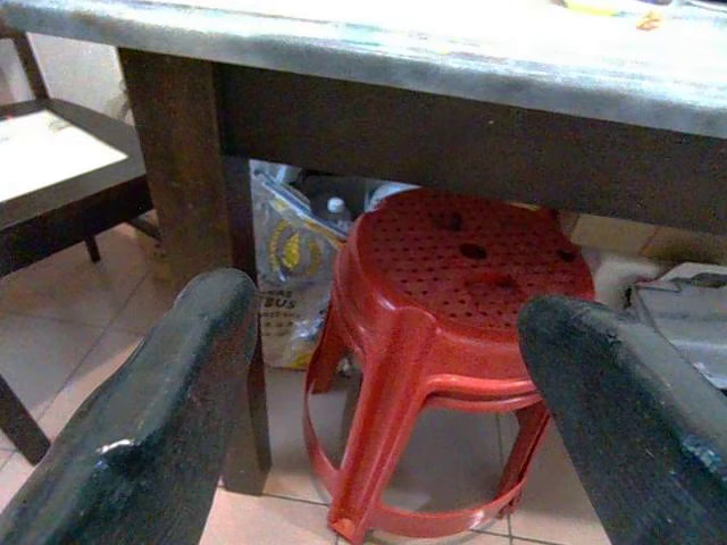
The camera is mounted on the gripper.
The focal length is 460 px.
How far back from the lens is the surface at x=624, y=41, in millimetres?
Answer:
280 mm
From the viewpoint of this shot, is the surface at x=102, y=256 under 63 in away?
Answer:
yes
